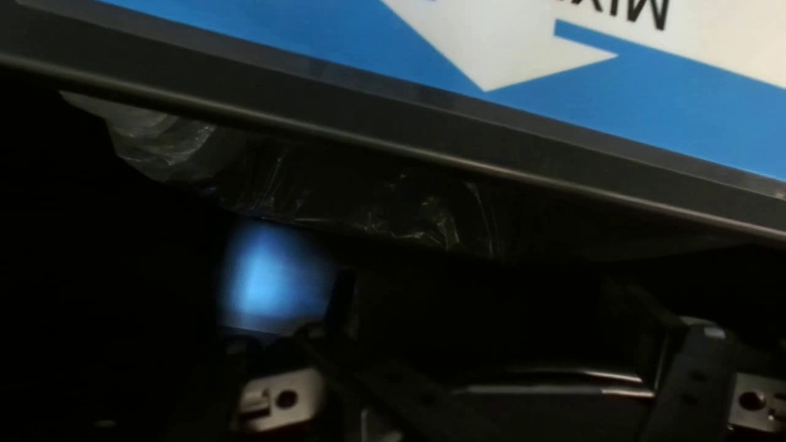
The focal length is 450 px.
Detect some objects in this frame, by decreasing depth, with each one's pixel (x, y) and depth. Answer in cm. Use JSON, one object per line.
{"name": "clear plastic bag", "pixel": [322, 185], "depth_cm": 52.7}
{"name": "blue and white sign", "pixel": [705, 80], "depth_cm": 18.2}

